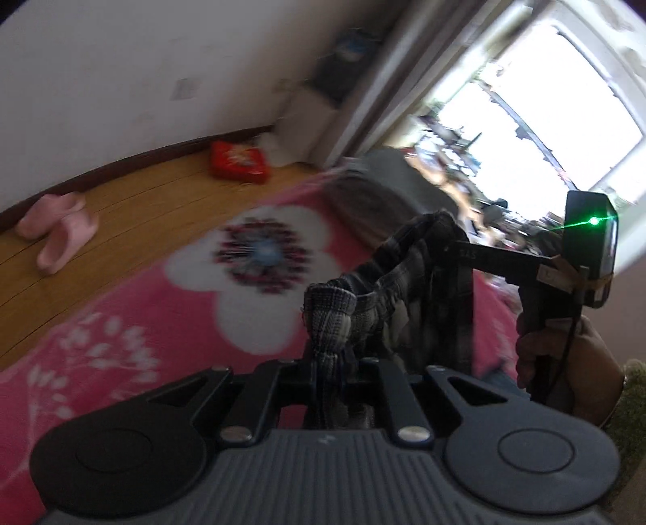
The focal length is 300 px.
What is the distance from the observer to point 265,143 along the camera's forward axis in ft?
4.282

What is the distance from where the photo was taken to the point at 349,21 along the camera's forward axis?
3.381ft

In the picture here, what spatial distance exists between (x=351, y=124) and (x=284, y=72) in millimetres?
417

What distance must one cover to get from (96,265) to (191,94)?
681 mm

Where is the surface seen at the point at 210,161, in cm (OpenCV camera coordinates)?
(-44.0, -44.0, 104.5)

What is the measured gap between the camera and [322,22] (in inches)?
37.39

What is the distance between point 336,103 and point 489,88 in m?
1.955

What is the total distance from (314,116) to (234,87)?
396 mm

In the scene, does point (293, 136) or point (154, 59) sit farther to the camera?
point (293, 136)

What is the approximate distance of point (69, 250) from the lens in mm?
606

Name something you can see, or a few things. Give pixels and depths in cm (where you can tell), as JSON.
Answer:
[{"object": "grey-and-black plaid garment", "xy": [408, 283]}, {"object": "pink flowered blanket", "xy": [133, 323], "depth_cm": 21.7}, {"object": "red packet", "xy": [238, 162], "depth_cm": 109.4}]

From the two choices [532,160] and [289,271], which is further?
[532,160]

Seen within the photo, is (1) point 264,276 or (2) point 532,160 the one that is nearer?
(1) point 264,276

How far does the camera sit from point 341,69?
3.880 ft

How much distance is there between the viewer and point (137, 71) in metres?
0.609

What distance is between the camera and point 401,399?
0.074 metres

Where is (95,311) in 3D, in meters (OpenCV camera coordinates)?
(-0.196, 0.031, 0.202)

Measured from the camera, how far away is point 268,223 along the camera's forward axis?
36.1 cm
